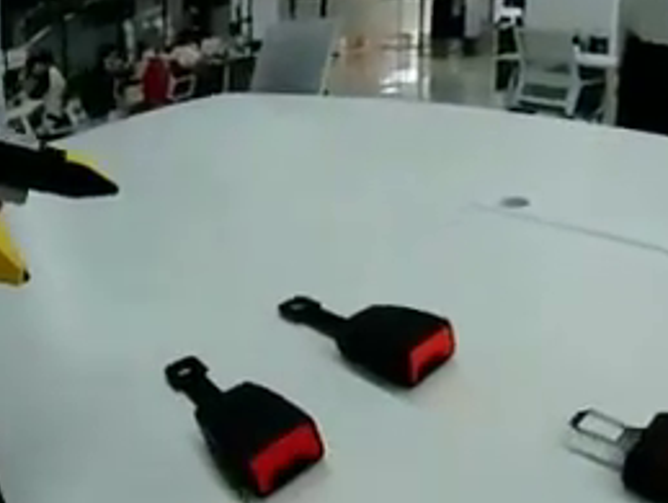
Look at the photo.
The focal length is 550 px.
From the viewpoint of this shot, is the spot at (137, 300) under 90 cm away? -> yes
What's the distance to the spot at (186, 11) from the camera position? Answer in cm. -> approximately 679.7 cm
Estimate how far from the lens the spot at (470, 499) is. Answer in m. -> approximately 0.267 m
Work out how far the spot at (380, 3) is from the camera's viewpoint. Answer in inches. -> approximately 261.9 in
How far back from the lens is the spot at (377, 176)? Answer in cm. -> approximately 91.0 cm
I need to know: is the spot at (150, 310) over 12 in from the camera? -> yes
